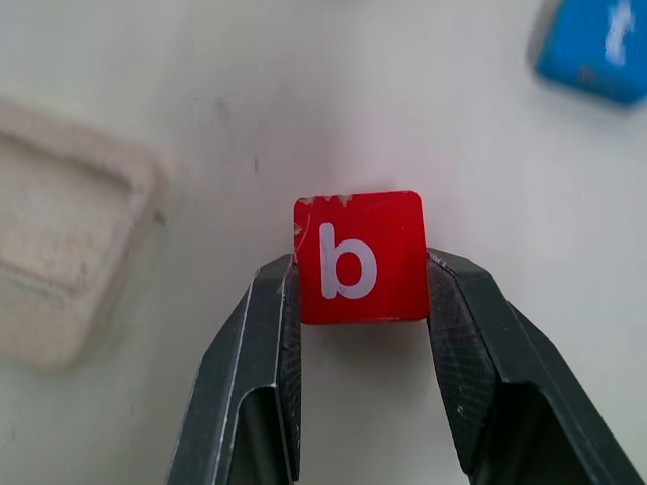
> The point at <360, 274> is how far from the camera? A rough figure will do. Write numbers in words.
four inches
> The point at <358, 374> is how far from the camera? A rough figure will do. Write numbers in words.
four inches
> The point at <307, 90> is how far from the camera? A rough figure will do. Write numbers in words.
five inches
